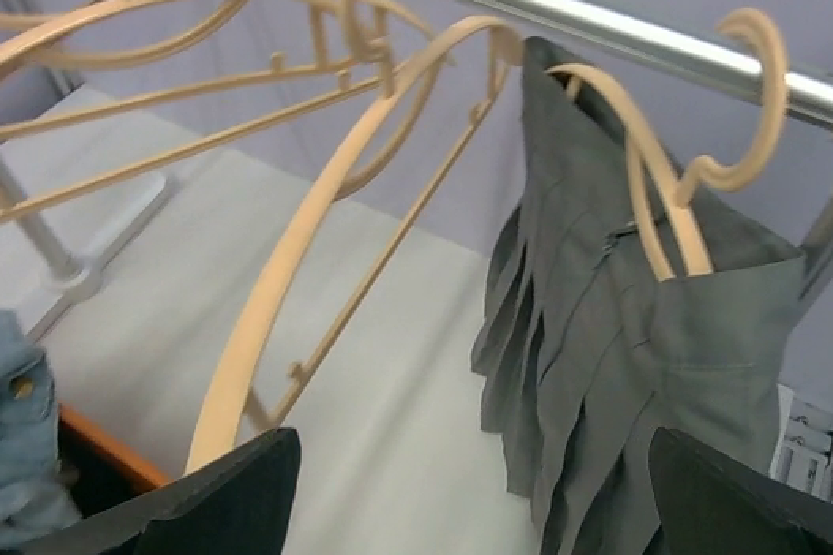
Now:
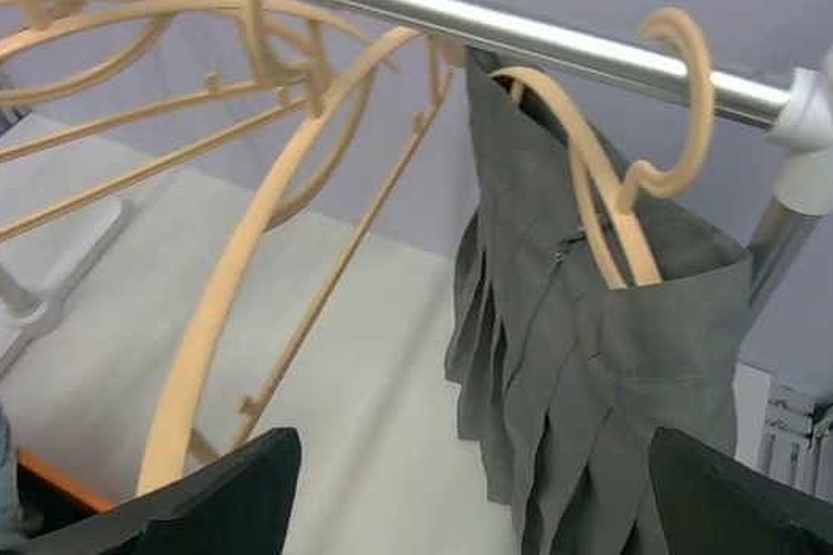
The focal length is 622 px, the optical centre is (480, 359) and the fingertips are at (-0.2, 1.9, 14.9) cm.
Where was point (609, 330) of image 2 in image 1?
[660, 318]
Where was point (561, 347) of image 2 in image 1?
[604, 336]
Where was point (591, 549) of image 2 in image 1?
[619, 536]
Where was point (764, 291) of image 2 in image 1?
[813, 290]
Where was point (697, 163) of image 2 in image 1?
[764, 159]
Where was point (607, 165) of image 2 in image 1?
[665, 160]
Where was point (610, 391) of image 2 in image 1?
[657, 377]
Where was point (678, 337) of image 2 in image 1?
[730, 327]
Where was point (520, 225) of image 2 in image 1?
[568, 218]
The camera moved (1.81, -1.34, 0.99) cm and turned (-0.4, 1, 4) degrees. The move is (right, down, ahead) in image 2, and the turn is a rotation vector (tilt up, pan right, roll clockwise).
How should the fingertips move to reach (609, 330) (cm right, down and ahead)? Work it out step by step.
Match in image 1: (660, 318)
Lens distortion: small
Without the rotation = (660, 318) rotated by (0.4, -1, -4) degrees = (645, 302)
Disparity in x = 645 - 609 = 36 px
Pixels from centre = 645 - 480 = 165 px
Depth = (focal length * move right - pixels from centre * move ahead) / disparity = (622 * 1.81 - 165 * 0.99) / 36 = (1125.82 - 163.35) / 36 = 962.47 / 36 = 26.7 cm
Right of the camera = (x - centre x) * depth / focal length = (609 - 480) * 26.7 / 622 = 5.5 cm
Down from the camera = (y - centre y) * depth / focal length = (330 - 359) * 26.7 / 622 = -1.2 cm
Offset = (right, down, depth) - fingertips = (5.5, -1.2, 26.7) - (-0.2, 1.9, 14.9) = (5.7, -3.1, 11.8) cm
Between the fingers? no
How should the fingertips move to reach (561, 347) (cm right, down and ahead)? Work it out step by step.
Match in image 1: (604, 336)
Lens distortion: small
Without the rotation = (604, 336) rotated by (0.4, -1, -4) degrees = (591, 324)
Disparity in x = 591 - 561 = 30 px
Pixels from centre = 591 - 480 = 111 px
Depth = (focal length * move right - pixels from centre * move ahead) / disparity = (622 * 1.81 - 111 * 0.99) / 30 = (1125.82 - 109.89) / 30 = 1015.93 / 30 = 33.9 cm
Right of the camera = (x - centre x) * depth / focal length = (561 - 480) * 33.9 / 622 = 4.4 cm
Down from the camera = (y - centre y) * depth / focal length = (347 - 359) * 33.9 / 622 = -0.7 cm
Offset = (right, down, depth) - fingertips = (4.4, -0.7, 33.9) - (-0.2, 1.9, 14.9) = (4.6, -2.6, 19.0) cm
Between the fingers? no
